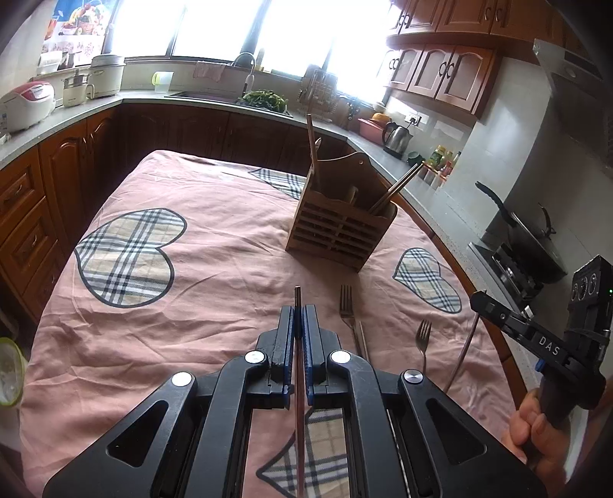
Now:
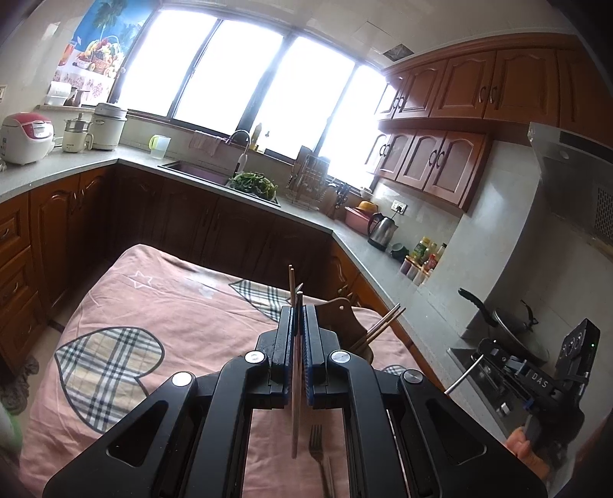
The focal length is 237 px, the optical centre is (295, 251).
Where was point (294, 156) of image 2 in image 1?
[302, 74]
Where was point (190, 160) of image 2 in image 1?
[196, 89]
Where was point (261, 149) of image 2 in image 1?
[267, 70]
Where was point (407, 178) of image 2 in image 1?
[418, 88]
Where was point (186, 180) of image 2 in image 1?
[195, 103]
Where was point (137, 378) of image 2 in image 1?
[158, 248]
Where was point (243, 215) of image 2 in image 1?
[255, 128]
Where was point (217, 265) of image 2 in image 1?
hidden
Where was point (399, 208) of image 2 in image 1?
[413, 119]
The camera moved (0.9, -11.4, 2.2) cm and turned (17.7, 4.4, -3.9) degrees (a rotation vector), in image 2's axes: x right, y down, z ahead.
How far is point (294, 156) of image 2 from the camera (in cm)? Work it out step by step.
Same point in image 1: (302, 74)
Lens distortion: too large to triangulate
Estimated depth ≈ 193.1 cm
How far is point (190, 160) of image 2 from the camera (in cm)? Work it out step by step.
Same point in image 1: (196, 89)
Lens distortion: too large to triangulate
Estimated depth ≈ 160.2 cm
